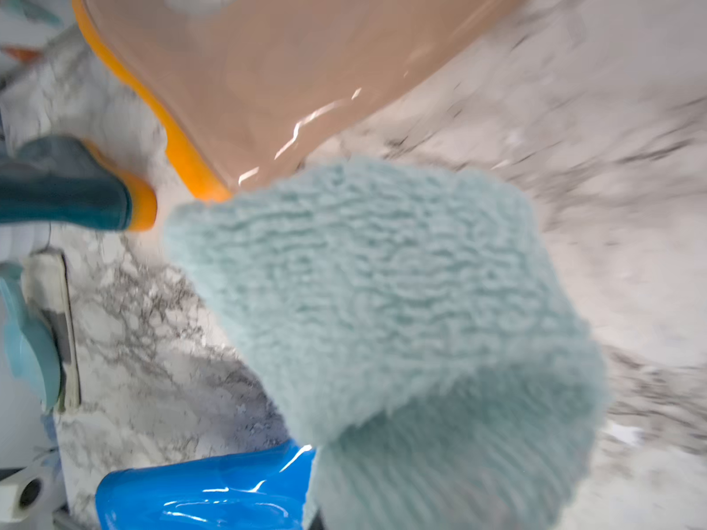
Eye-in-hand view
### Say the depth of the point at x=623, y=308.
6.7 inches or so.

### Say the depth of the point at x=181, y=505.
9.8 inches or so.

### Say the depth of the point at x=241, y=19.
9.0 inches or so.

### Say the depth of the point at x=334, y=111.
9.5 inches or so.

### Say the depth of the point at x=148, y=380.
15.9 inches or so.

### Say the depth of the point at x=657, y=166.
6.2 inches or so.

